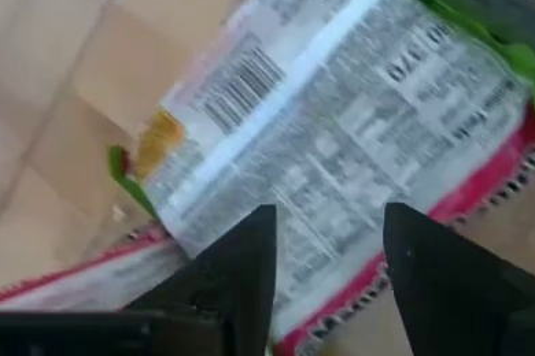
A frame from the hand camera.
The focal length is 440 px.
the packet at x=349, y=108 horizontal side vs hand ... right
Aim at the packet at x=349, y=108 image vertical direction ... up
